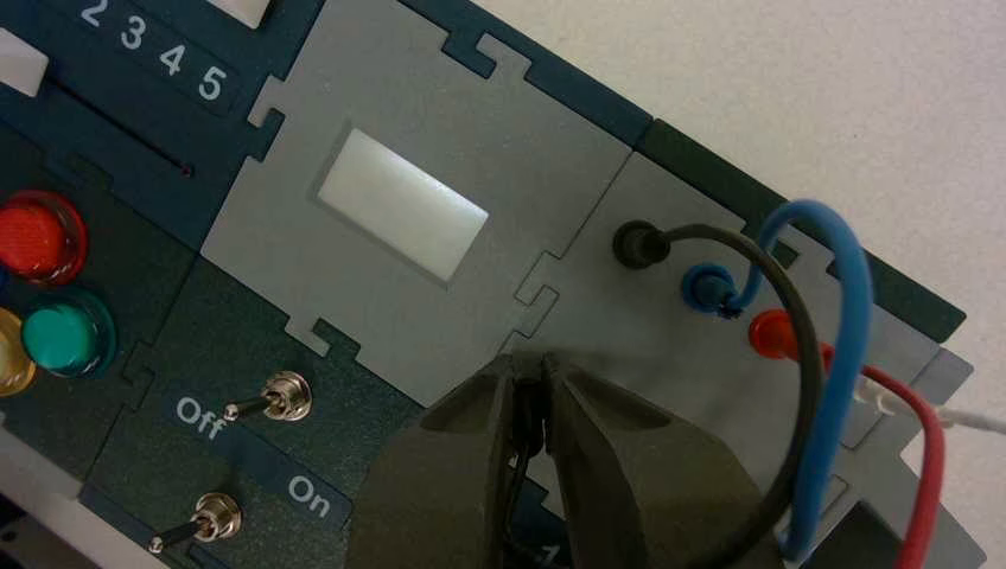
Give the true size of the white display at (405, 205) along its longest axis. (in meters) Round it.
0.05 m
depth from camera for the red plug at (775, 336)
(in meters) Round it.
0.14 m
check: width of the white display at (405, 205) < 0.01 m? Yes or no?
no
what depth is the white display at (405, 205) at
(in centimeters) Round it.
15 cm
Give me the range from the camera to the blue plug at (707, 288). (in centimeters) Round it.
14 cm
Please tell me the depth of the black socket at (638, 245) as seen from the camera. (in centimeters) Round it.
14 cm
